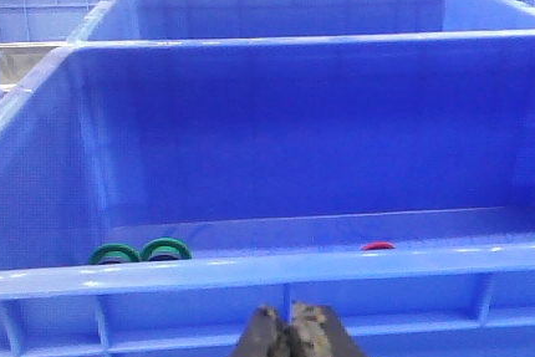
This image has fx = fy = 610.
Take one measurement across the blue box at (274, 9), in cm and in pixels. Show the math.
Actual span ≈ 43.0 cm
Edges: (90, 13), (523, 5)
Apparent span = √((523 − 90)² + (13 − 5)²) = 433 px
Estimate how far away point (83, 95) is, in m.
0.471
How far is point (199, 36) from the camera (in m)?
0.792
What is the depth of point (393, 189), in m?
0.548
